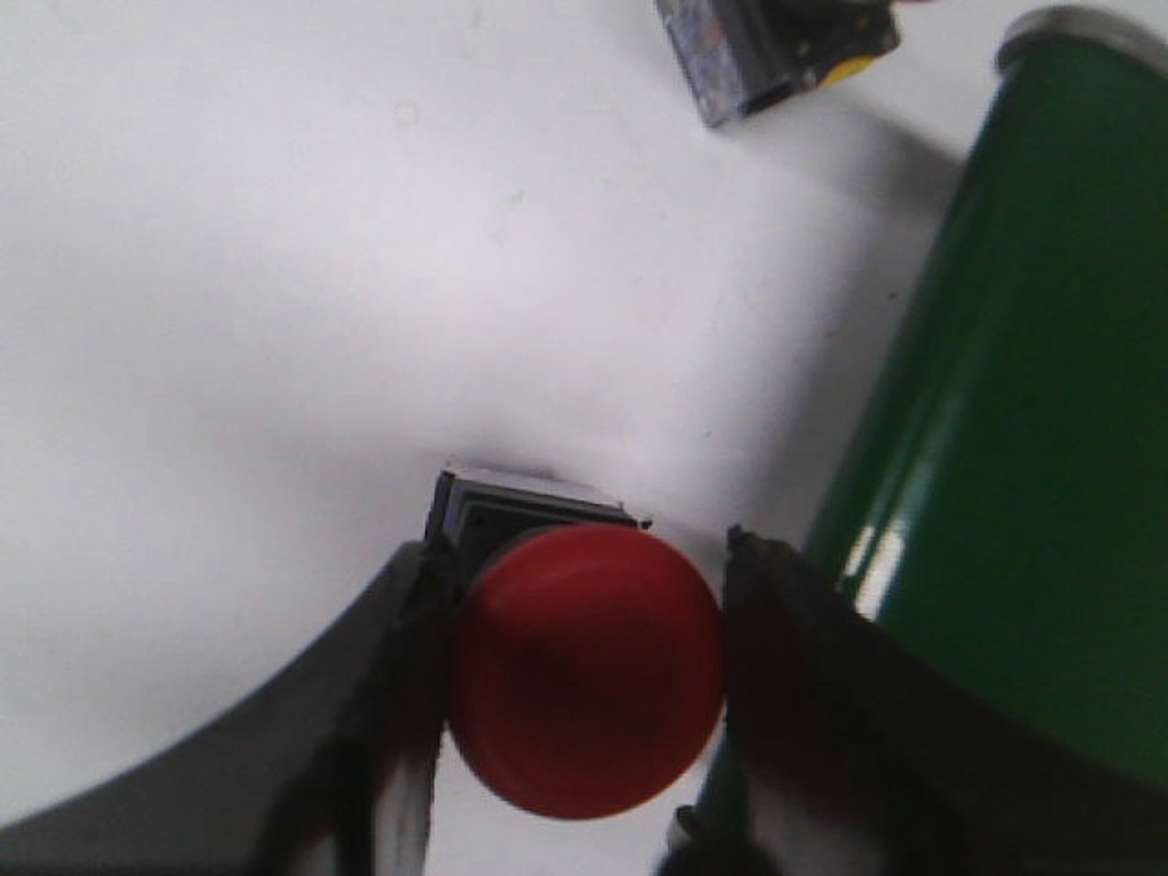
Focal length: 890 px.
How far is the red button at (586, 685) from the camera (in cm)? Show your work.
Actual size ~ 3.6 cm
Edges: (586, 524), (586, 816)
Apparent size = 816 - 524 = 292 px
Depth = focal length * actual size / apparent size = 890 * 3.6 / 292 = 11.0 cm
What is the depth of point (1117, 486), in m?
0.159
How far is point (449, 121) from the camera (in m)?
0.201
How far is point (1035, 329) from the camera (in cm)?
15.5
